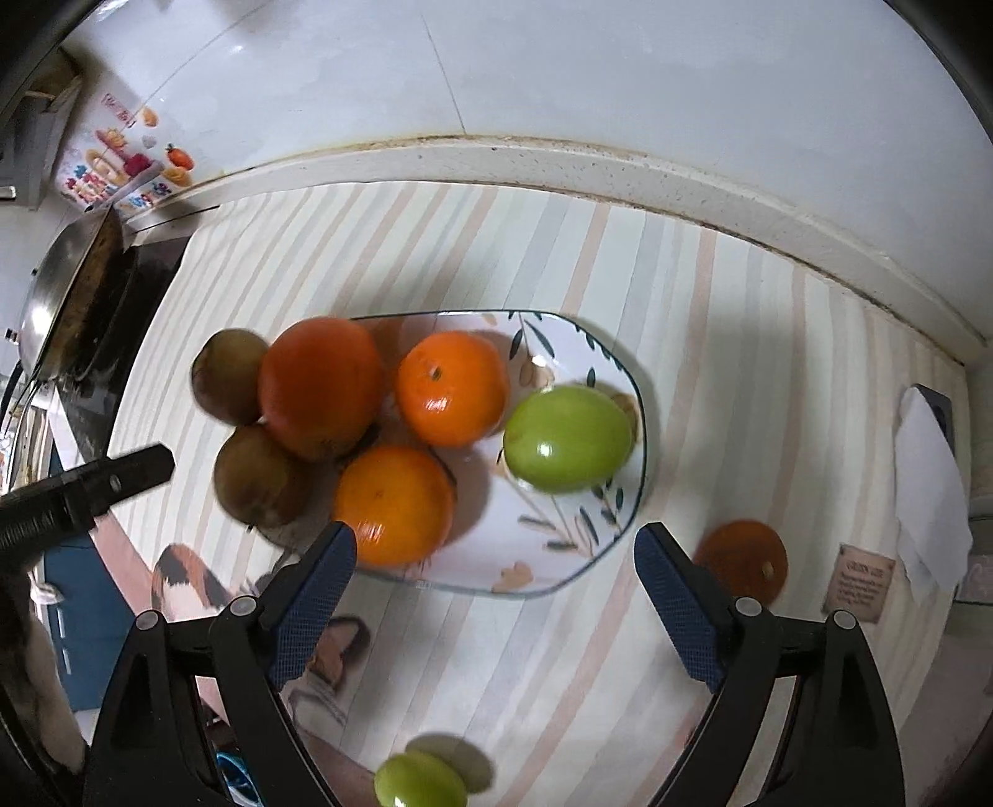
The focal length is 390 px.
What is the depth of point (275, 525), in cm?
20.3
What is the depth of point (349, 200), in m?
0.315
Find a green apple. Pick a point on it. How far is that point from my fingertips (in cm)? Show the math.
Where the fingertips would meet: pixel (497, 528), depth ≈ 12.9 cm
Green apple: pixel (566, 438), depth ≈ 16.7 cm
Forward = object depth - fingertip depth = 16.7 - 12.9 = 3.8 cm
Right of the fingertips ≈ 3.1 cm
Down from the fingertips ≈ -2.9 cm
Straight-line distance = sqrt(forward^2 + right^2 + down^2) = sqrt(3.8^2 + 3.1^2 + (-2.9)^2) = 5.7 cm
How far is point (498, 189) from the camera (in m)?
0.279
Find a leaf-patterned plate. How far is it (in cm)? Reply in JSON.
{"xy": [515, 542], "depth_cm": 20.1}
